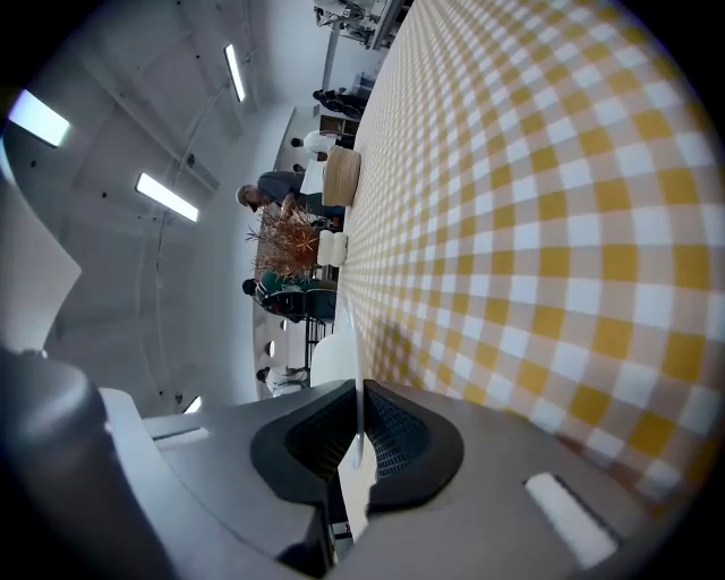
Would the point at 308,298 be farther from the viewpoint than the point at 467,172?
Yes
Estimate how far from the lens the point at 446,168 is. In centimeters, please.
9.2cm
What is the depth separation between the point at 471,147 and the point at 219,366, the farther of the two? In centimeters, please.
282.9cm
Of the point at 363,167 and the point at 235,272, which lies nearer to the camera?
The point at 363,167
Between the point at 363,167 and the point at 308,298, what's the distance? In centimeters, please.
168.0cm
